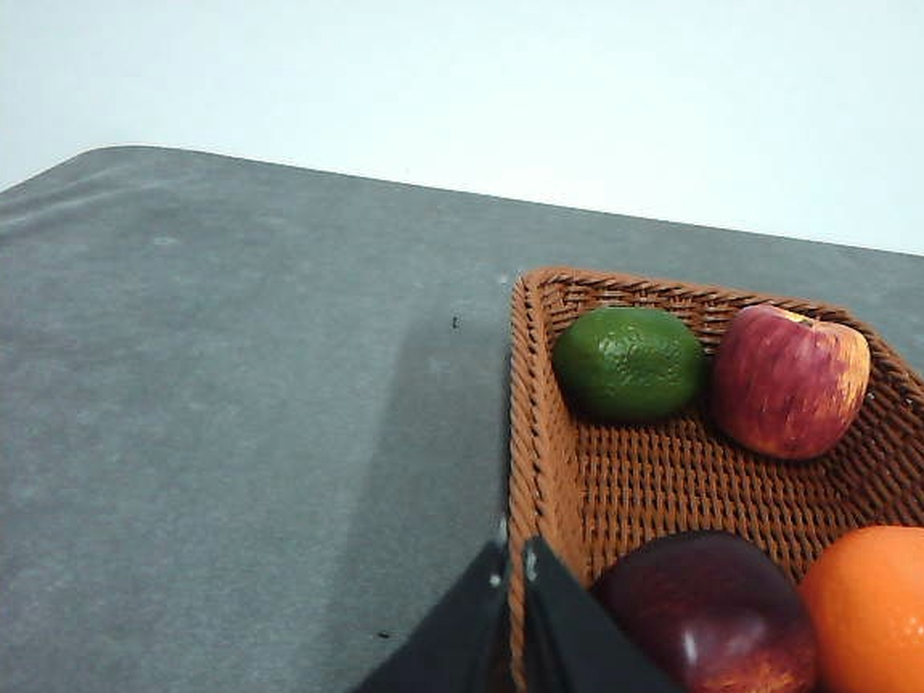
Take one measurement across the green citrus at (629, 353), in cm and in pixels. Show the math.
Actual size ~ 5.7 cm
Edges: (629, 307), (629, 422)
Size in pixels = 422 - 307 = 115 px
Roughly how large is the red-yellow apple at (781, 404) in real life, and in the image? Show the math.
Actual size ~ 6.7 cm
Edges: (768, 453), (805, 317)
Size in pixels = sqrt((805 - 768)**2 + (453 - 317)**2) = 141 px
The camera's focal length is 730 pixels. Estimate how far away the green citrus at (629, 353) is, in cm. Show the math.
Distance = focal length * actual size / size in pixels = 730 * 5.7 / 115 = 36.2 cm
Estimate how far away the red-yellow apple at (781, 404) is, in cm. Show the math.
Distance = focal length * actual size / size in pixels = 730 * 6.7 / 141 = 34.7 cm
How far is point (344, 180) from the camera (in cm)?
69.9
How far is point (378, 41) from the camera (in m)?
0.652
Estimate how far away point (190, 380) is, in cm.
37.5
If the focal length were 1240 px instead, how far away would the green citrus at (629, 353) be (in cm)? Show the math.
Distance = focal length * actual size / size in pixels = 1240 * 5.7 / 115 = 61.5 cm
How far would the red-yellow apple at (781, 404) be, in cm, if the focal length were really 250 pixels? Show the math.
Distance = focal length * actual size / size in pixels = 250 * 6.7 / 141 = 11.9 cm
